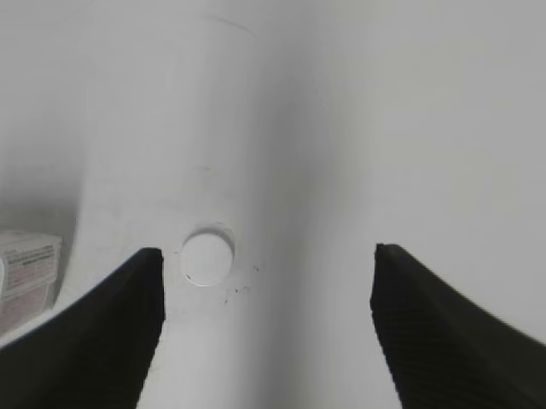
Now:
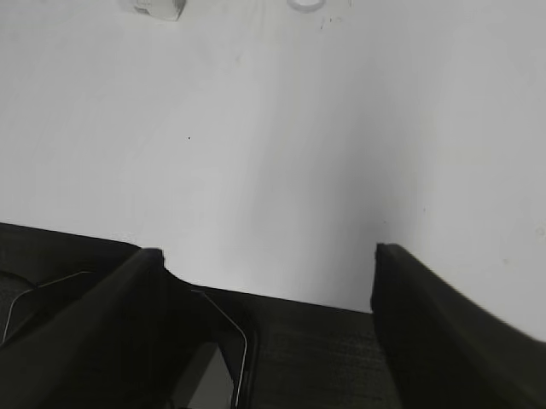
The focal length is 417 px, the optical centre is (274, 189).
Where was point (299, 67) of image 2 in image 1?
[204, 353]
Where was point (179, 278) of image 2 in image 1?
out of view
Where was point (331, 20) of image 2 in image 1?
[236, 292]
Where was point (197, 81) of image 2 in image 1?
hidden
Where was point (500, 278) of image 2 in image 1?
out of view
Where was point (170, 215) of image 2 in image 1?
out of view
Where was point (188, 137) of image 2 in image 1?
out of view
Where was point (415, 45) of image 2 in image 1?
[331, 312]
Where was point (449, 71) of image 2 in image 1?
[368, 338]
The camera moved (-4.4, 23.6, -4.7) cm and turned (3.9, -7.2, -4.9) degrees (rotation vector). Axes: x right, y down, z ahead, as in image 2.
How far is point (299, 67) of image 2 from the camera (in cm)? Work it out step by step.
Same point in image 1: (204, 353)
Lens distortion: small
With the camera's turn undone = (204, 353) rotated by (-3.9, 7.2, 4.9) degrees = (241, 379)
Disparity in y = 379 - 67 = 312 px
Pixels from centre = 379 - 189 = 190 px
Depth = (focal length * move down - pixels from centre * move ahead) / disparity = (417 * 23.6 - 190 * (-4.7)) / 312 = (9841.2 - (-893)) / 312 = 10734.2 / 312 = 34.4 cm
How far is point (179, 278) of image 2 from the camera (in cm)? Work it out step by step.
Same point in image 1: out of view, so can't triangulate
Depth: about 32.8 cm
